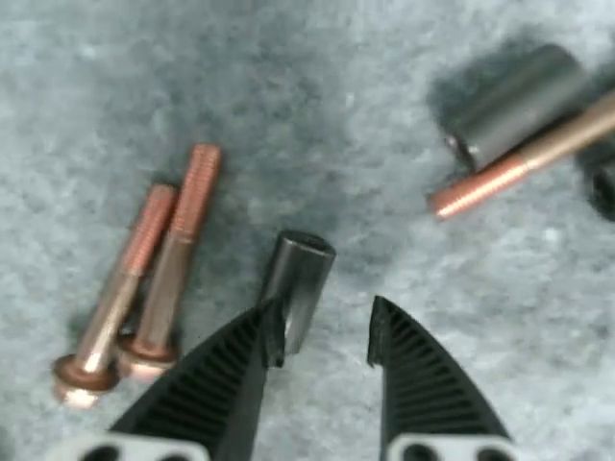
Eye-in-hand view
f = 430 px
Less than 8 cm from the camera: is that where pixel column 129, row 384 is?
no
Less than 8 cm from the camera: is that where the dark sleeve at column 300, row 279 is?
no
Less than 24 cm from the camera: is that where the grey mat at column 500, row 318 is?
yes
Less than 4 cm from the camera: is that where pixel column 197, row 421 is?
no
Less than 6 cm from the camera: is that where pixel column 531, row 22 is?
no
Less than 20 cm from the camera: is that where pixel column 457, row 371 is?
yes
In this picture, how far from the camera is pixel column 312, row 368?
Around 14 cm.
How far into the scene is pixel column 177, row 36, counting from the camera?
That's 13 cm.
